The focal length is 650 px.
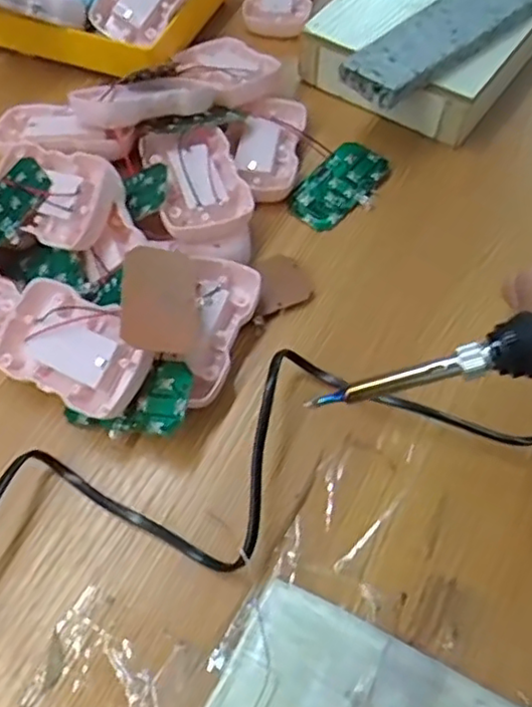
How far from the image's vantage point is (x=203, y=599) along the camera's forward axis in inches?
11.87

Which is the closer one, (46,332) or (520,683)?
(520,683)

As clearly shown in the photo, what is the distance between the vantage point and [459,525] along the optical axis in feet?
1.053

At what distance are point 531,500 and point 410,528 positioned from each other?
6.2cm

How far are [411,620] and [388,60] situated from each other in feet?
1.072

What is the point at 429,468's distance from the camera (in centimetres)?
33.5

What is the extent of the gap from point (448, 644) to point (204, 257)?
0.230m

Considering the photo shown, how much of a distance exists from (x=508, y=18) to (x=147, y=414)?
35.8 cm

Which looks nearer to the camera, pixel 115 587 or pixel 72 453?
pixel 115 587

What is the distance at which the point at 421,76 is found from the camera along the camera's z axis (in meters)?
0.409

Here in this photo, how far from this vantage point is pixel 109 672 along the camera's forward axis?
288mm

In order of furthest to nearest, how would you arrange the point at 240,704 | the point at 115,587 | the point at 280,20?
the point at 280,20 > the point at 115,587 > the point at 240,704

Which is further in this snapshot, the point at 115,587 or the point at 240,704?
the point at 115,587

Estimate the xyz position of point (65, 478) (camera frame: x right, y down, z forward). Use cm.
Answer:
(-10.0, 6.2, 32.9)

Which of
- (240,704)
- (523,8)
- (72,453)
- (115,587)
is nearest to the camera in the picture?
(240,704)

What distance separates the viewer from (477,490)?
32.9cm

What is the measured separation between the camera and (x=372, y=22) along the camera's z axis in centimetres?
45.2

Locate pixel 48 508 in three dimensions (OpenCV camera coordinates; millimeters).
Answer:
(-106, 75, 323)

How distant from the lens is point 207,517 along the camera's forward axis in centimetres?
31.8

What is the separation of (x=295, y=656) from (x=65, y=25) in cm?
43.4

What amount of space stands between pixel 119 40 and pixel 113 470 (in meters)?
0.311

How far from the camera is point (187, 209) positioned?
38.2 centimetres

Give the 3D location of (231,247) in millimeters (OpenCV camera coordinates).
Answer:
(-21, -64, 386)
